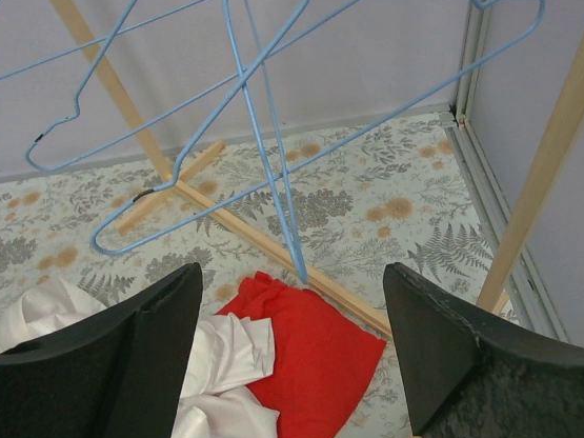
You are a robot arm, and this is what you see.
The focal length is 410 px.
(1) Depth of the shirt @ (217, 384) from the viewer (centimeters)? Roughly is fine.
Solution: 52 centimetres
(2) So how far away from us is the spot at pixel (449, 145) in this picture (centimeters)? Roughly is fine.
Solution: 76 centimetres
(3) Does the gap between the lens and the red cloth @ (311, 358) exceed 20 centimetres? (yes/no)
Solution: Yes
(4) Report the depth value at the spot at pixel (25, 191). (in centimeters) Roughly is fine.
Solution: 91 centimetres
